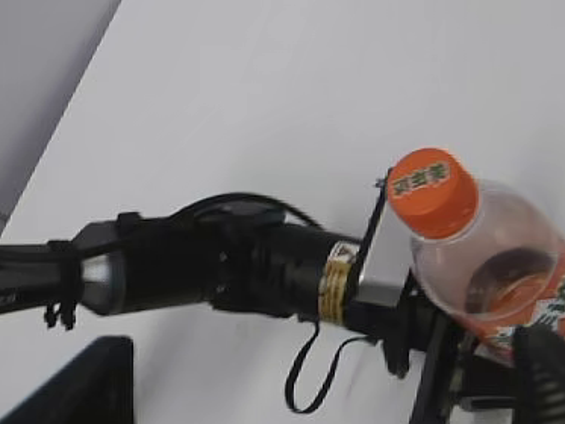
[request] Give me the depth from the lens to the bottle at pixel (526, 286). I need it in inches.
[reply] ~11.2 in
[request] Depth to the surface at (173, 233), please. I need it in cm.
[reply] ~42.9 cm
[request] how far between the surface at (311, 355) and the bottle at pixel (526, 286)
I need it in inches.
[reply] ~11.2 in
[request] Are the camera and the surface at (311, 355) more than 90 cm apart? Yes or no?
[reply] no
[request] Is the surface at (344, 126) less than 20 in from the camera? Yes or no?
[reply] no
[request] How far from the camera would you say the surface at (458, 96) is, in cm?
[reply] ~56.9 cm
